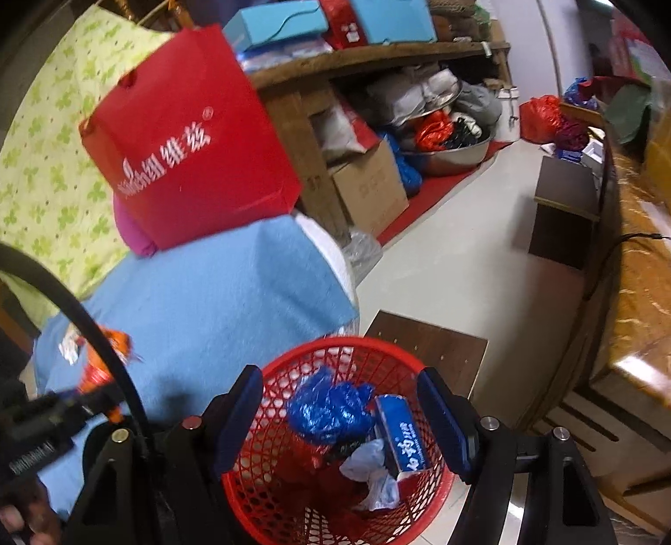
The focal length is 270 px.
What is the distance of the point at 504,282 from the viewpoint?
25.56 inches

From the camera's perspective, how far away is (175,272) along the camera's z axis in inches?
16.01

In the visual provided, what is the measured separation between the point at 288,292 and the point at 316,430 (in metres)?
0.165

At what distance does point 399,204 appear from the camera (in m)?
1.010

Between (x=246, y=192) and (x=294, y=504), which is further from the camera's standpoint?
(x=246, y=192)

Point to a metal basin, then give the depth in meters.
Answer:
(456, 154), 1.019 meters

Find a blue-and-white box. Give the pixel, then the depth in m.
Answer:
(399, 433), 0.228 m

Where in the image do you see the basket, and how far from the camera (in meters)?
[288,368], 0.296 meters

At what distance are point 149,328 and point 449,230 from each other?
910mm

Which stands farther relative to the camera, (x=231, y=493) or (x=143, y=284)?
(x=143, y=284)

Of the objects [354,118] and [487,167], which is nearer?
[354,118]

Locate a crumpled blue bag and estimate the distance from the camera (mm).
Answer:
(327,408), 267 mm

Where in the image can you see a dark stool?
(563, 216)

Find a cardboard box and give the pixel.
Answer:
(368, 190)

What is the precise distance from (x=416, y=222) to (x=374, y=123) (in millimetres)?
448

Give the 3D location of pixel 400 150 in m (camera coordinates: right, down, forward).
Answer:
(0.283, -0.541, 1.075)

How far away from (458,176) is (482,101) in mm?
432

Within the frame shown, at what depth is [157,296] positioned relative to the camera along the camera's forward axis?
1.232 ft

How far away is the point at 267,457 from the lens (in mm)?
257

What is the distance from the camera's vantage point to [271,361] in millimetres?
296

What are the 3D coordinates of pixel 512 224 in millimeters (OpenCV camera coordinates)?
(622, -185, 792)

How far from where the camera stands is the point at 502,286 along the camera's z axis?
64.6cm

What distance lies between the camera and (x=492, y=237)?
786mm
